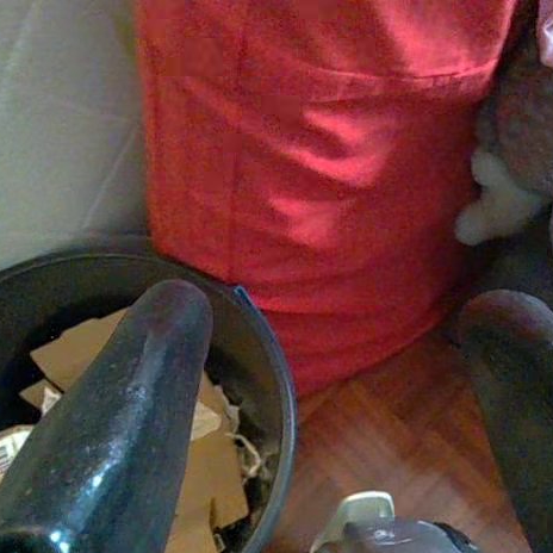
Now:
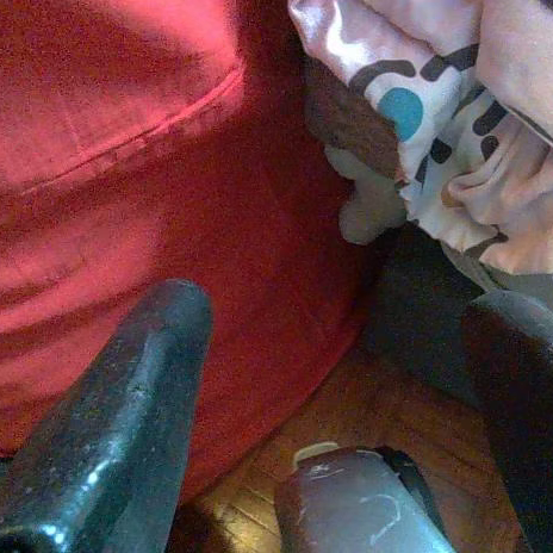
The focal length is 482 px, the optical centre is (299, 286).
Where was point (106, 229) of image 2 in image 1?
[390, 131]
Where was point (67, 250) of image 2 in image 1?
[370, 134]
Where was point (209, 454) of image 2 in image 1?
[309, 368]
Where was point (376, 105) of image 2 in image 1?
out of view
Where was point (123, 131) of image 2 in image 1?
[446, 67]
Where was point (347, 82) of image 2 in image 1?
out of view
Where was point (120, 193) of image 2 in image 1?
[411, 110]
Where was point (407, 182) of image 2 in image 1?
out of view
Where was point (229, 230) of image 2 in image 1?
[425, 175]
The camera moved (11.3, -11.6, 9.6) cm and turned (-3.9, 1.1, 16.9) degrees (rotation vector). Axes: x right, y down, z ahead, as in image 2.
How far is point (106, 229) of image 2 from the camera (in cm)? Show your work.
Match in image 1: (390, 131)
Lens distortion: small
With the camera's turn undone = (390, 131) rotated by (3.9, -1.1, -16.9) degrees = (328, 76)
Parallax in x = 328 − 106 = 222 px
Pixels from centre = 328 − 299 = 29 px
Depth = (focal length × move right − pixels from centre × move ahead) ÷ parallax = (482 × 11.3 − 29 × 9.6) ÷ 222 = (5446.6 − 278.4) ÷ 222 = 5168.2 ÷ 222 = 23.3 cm
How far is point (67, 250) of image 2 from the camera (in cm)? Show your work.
Match in image 1: (370, 134)
Lens distortion: small
With the camera's turn undone = (370, 134) rotated by (3.9, -1.1, -16.9) degrees = (309, 85)
Parallax in x = 309 − 67 = 242 px
Pixels from centre = 309 − 299 = 10 px
Depth = (focal length × move right − pixels from centre × move ahead) ÷ parallax = (482 × 11.3 − 10 × 9.6) ÷ 242 = (5446.6 − 96) ÷ 242 = 5350.6 ÷ 242 = 22.1 cm
